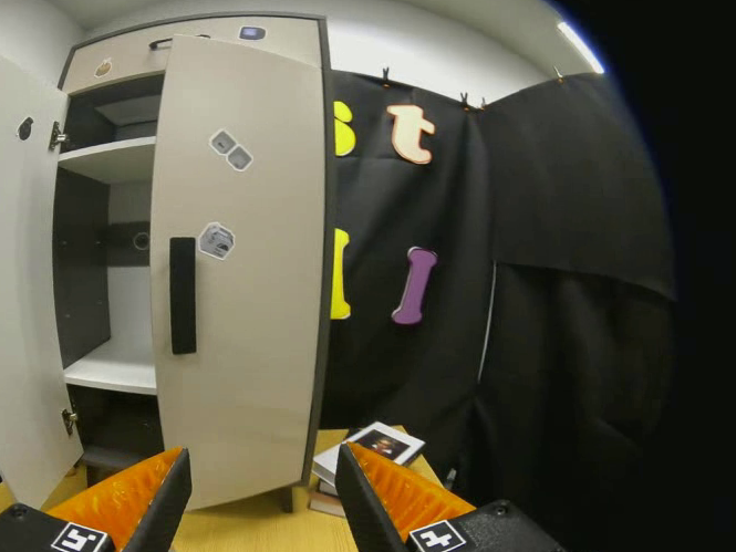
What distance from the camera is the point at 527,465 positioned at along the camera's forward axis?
0.875m

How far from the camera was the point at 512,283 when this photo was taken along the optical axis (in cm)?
112.8

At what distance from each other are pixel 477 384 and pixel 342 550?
2.832 ft

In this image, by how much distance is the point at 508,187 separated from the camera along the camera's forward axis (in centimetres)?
115.1

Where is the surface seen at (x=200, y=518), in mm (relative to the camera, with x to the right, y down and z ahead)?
(-279, 526, 461)

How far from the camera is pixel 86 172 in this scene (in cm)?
51.7

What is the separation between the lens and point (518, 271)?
1114 mm

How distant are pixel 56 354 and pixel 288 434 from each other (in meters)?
0.473

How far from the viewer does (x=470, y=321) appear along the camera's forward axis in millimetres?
1182

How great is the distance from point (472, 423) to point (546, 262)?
2.191 feet

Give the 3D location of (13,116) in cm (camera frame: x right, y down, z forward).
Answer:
(-49.9, -32.9, 27.7)

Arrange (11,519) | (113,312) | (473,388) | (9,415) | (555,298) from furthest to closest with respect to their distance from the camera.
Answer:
(473,388)
(555,298)
(113,312)
(9,415)
(11,519)

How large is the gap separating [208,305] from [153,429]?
49.3 cm

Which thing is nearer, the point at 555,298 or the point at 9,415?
the point at 9,415

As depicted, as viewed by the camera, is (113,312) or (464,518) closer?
(464,518)

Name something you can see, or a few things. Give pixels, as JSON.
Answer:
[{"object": "cabinet", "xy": [198, 40]}]

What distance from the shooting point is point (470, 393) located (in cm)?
117.7

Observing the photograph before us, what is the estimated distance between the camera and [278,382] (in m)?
0.490
